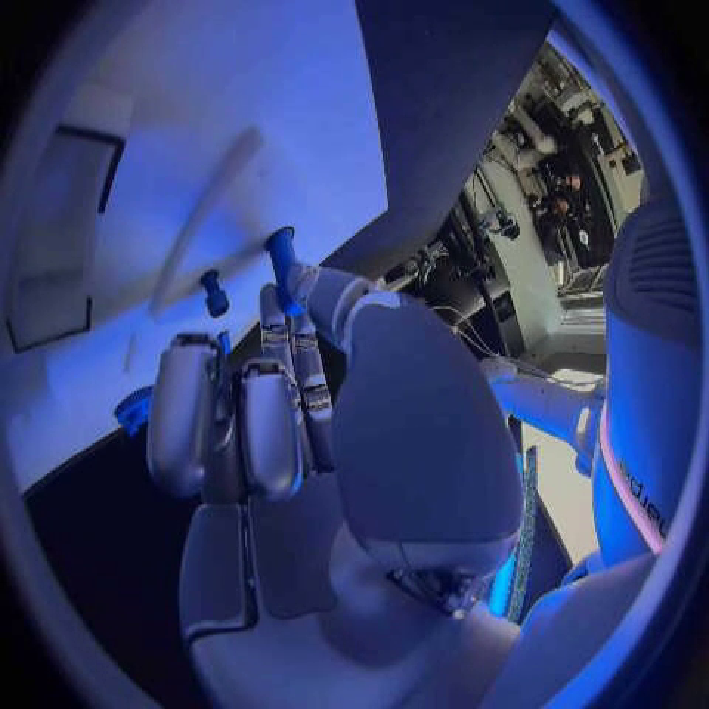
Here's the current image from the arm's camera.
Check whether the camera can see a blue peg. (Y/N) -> Y
